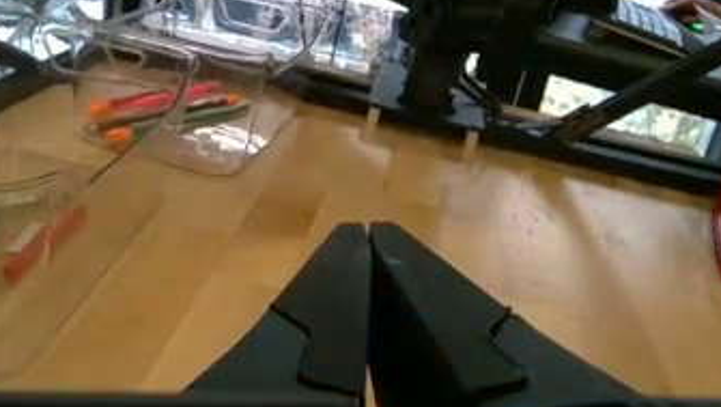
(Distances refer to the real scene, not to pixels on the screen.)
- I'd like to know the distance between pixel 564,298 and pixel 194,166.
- ~29.8cm
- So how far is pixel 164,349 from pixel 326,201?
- ~22.7cm
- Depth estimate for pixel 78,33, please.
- ~70.4cm
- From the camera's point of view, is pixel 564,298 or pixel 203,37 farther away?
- pixel 203,37
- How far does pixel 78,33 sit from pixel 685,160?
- ~67.8cm
